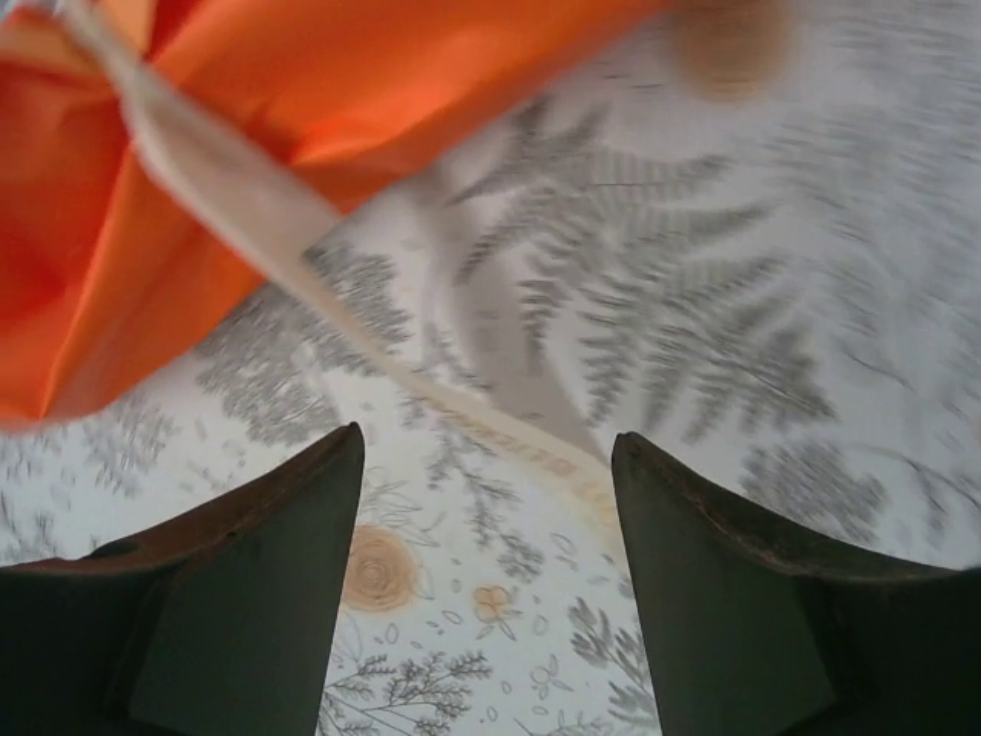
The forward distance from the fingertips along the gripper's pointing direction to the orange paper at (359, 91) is 80 mm.
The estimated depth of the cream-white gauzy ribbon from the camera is 173 mm.
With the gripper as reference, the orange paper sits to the left.
